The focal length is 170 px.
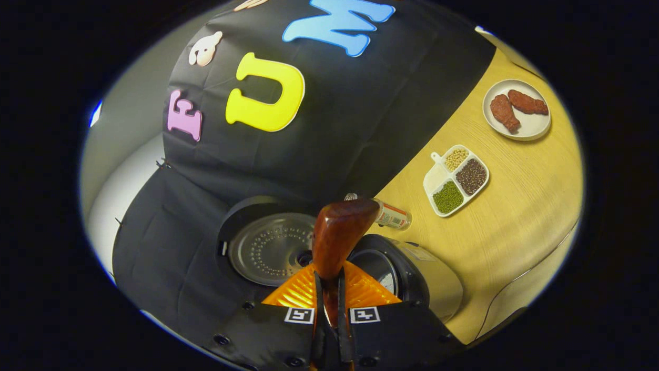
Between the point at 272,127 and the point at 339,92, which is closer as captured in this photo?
the point at 339,92

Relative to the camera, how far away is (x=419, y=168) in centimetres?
46.4

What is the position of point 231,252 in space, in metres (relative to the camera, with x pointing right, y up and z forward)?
(-0.176, -0.136, 0.242)

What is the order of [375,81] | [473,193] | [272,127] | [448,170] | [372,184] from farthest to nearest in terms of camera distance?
[372,184] → [272,127] → [375,81] → [448,170] → [473,193]

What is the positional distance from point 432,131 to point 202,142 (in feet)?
3.603

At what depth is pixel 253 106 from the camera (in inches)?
21.62

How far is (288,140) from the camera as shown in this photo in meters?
0.638

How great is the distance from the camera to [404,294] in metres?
0.138

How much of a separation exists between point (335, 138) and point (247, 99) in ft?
1.324

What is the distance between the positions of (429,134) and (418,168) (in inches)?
7.49

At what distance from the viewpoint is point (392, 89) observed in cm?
45.6

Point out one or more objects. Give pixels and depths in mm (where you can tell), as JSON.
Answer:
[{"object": "small bottle", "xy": [392, 214], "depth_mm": 372}, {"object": "table", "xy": [518, 217]}]

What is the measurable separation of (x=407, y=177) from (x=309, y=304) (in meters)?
0.521

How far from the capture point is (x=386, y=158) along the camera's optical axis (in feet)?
2.034

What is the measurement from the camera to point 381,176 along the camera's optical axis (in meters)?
0.675

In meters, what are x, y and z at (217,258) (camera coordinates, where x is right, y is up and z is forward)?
(-0.202, -0.148, 0.227)

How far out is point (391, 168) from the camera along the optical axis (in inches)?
25.36

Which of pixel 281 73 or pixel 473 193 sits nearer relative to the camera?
pixel 473 193
